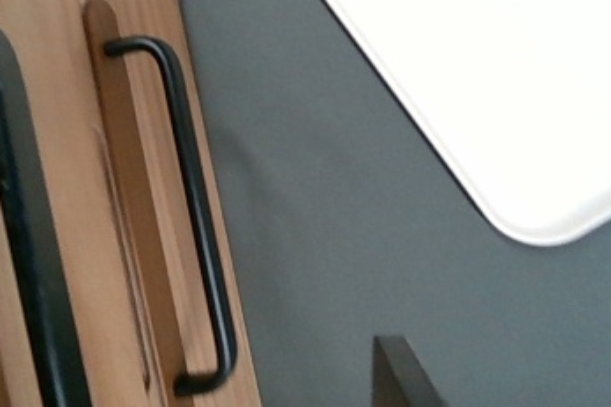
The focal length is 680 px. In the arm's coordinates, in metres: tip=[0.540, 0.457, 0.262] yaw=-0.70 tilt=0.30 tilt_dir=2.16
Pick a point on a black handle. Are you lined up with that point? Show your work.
Black handle: pixel (191, 383)
Going straight down, the gripper lands at: (326, 178)
Error right in the image ≈ -0.046 m
Error up in the image ≈ -0.078 m
Image right, in the arm's axes = (cos(yaw), sin(yaw)) = (cos(-0.70), sin(-0.70)) = (0.765, -0.644)
Image up, in the arm's axes = (-sin(yaw), cos(yaw)) = (0.644, 0.765)
Move = error right * image right + error up * image up = -0.046 * (0.765, -0.644) + (-0.078) * (0.644, 0.765) = (-0.085, -0.030) m
Goal = tip + move = (0.540, 0.457) + (-0.085, -0.030) = (0.455, 0.427) m
Length of the move = sqrt((-0.085)^2 + (-0.030)^2) = 0.090 m
Lined up (within 0.02 m)? 0.090 >= 0.02, so no
